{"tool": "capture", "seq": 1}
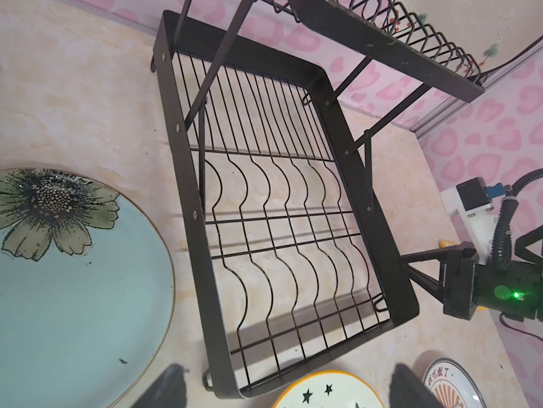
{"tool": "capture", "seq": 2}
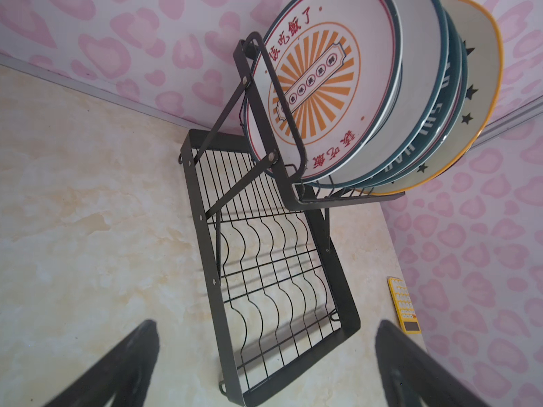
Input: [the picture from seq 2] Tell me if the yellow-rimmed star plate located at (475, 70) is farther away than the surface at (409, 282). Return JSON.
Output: {"value": false}
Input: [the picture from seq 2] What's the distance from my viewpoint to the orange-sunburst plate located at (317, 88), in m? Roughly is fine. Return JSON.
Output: {"value_m": 0.23}
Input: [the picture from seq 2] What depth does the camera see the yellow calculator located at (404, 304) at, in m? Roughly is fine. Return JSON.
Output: {"value_m": 0.68}
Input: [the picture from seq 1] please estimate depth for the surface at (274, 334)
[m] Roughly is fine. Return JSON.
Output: {"value_m": 0.34}
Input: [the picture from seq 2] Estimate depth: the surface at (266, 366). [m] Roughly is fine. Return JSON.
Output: {"value_m": 0.38}
